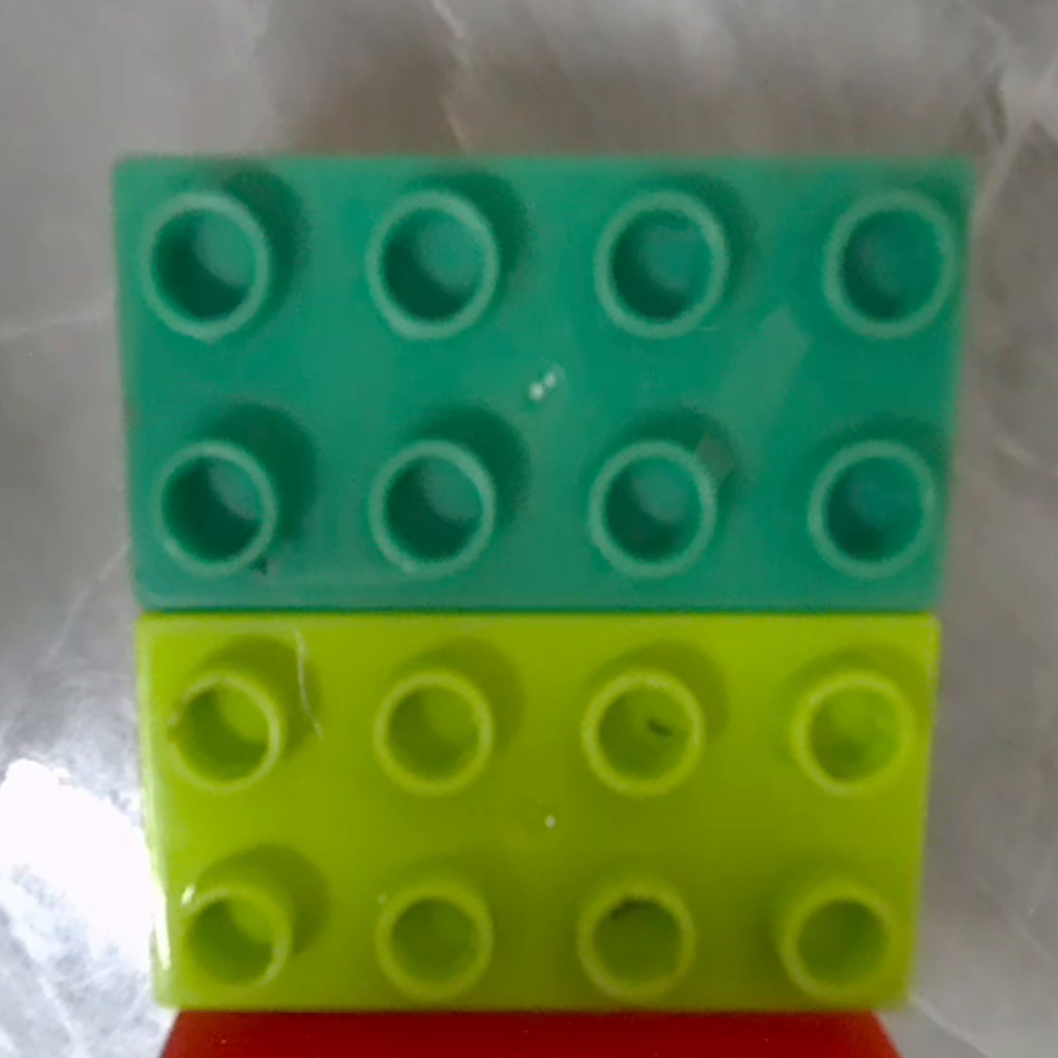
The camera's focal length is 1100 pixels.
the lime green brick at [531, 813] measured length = 0.061 metres
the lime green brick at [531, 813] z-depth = 0.086 metres
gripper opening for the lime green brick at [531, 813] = 0.030 metres
